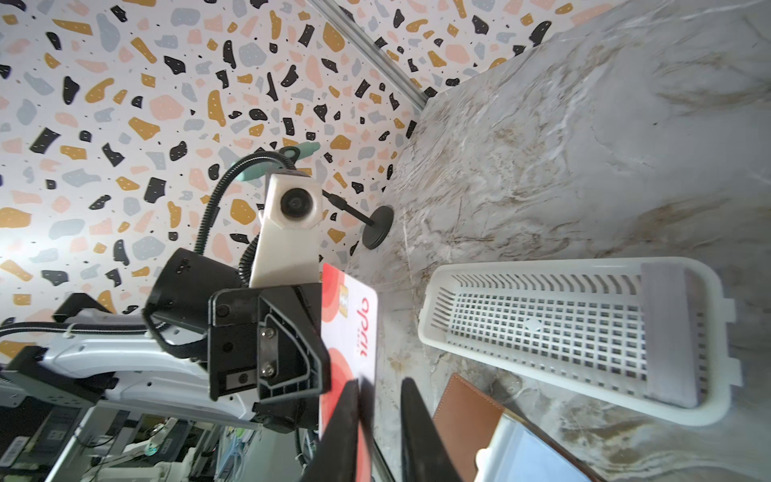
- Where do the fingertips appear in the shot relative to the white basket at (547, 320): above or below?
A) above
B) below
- B) below
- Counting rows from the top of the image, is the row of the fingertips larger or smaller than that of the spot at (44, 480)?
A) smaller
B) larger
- A) smaller
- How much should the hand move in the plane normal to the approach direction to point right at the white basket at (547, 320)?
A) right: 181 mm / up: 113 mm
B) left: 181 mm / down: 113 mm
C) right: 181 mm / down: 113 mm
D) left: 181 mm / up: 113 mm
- C) right: 181 mm / down: 113 mm
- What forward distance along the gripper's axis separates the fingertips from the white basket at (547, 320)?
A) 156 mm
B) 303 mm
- A) 156 mm
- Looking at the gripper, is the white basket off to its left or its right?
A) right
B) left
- A) right
